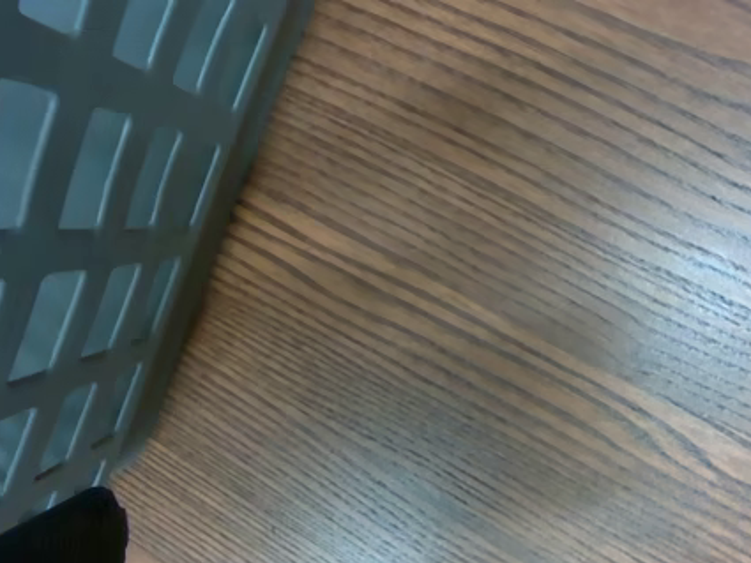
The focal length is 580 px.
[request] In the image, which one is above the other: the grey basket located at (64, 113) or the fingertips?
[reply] the grey basket located at (64, 113)
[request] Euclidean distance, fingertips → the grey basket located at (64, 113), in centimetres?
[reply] approx. 10 cm
